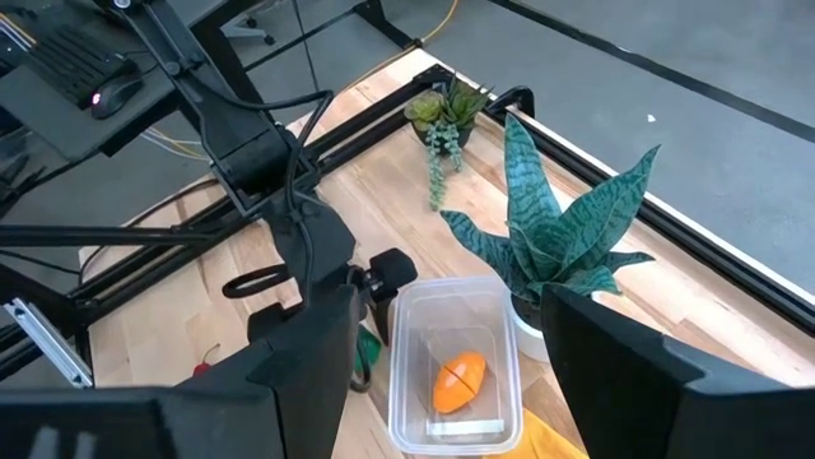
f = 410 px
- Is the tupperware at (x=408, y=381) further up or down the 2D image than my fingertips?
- Down
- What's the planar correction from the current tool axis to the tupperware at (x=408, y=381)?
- 2 cm left, 25 cm down
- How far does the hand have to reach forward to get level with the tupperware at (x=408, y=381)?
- Roughly 26 cm
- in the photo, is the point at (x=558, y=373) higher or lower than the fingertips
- Lower
